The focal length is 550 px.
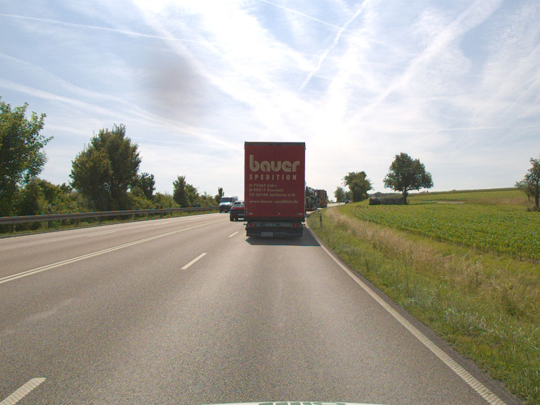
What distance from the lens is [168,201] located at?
65.8 metres

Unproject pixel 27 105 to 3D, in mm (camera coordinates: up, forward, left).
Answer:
(5305, 31533, 13945)

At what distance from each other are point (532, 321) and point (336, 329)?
11.1 ft

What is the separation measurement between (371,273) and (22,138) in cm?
2502

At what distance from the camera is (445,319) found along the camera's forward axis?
696 centimetres

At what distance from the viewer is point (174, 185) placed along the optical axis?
75.4 meters

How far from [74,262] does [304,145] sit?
11.3 m

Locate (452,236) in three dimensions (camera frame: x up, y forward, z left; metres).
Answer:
(-1.82, 30.64, -10.23)

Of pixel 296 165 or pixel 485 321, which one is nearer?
pixel 485 321

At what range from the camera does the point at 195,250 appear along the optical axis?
57.2 feet

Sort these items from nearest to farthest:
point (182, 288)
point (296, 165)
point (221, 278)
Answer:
point (182, 288)
point (221, 278)
point (296, 165)

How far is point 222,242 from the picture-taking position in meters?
20.7

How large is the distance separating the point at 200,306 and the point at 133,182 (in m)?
54.3

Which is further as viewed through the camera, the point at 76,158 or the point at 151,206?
the point at 151,206

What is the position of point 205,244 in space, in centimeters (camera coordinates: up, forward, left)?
(-145, 1967, 233)

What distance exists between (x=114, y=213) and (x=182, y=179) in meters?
34.5

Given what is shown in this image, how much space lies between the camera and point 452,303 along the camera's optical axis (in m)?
7.85

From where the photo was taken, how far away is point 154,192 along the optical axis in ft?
204

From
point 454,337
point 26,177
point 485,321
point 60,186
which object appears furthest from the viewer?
point 60,186

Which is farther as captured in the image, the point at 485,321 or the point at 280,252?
the point at 280,252

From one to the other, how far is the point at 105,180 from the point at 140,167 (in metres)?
7.27

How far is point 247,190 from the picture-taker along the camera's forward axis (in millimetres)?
22292

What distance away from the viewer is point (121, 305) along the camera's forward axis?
809 centimetres
